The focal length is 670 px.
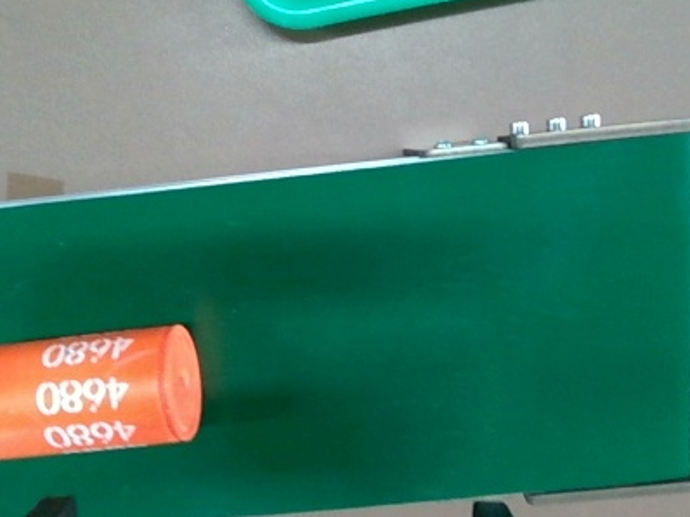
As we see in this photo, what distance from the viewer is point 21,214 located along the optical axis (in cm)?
26.8

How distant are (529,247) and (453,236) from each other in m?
0.03

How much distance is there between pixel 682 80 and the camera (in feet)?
1.08

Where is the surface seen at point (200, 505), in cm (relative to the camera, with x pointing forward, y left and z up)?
(29.0, 6.4, -10.9)

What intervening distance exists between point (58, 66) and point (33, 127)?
0.03 m

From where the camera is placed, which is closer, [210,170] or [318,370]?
[318,370]

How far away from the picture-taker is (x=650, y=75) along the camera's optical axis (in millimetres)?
329

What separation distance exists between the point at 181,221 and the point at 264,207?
0.03 metres

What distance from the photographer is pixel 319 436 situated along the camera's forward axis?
0.29m

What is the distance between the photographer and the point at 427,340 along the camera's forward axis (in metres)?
0.28

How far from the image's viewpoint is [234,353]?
0.915ft

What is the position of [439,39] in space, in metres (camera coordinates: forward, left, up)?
(0.326, -0.045, 0.105)

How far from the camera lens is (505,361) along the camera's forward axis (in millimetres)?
282

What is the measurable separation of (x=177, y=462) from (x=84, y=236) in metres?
0.10

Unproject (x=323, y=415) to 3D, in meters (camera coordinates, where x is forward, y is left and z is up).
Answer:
(0.284, 0.009, -0.067)

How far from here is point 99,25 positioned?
0.32 metres

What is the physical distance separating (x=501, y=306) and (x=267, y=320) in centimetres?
9.7

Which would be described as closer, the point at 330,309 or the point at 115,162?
the point at 330,309

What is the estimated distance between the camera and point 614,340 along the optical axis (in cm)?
28.2

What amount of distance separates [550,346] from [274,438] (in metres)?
0.12

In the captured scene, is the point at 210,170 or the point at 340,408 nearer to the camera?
the point at 340,408
